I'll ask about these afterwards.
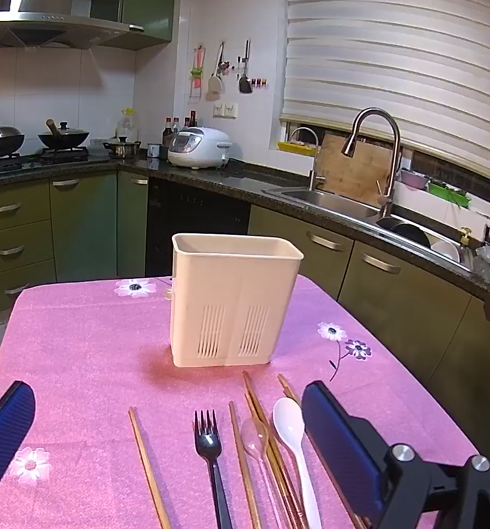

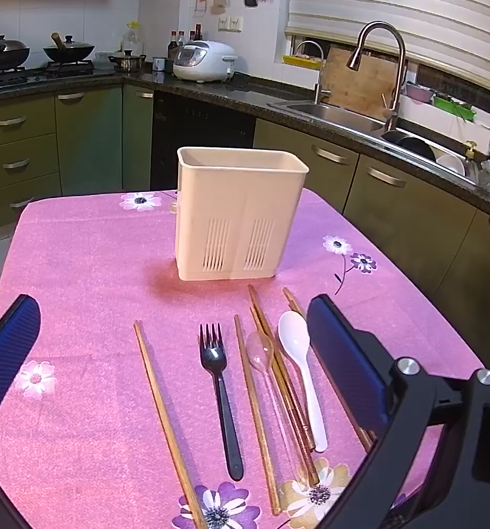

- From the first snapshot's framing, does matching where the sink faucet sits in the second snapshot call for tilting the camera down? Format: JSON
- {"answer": "yes"}
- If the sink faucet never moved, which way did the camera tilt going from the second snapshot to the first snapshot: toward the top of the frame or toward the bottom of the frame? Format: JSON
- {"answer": "toward the top of the frame"}
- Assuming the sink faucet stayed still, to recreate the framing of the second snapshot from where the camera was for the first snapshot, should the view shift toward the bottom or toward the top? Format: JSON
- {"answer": "toward the bottom"}
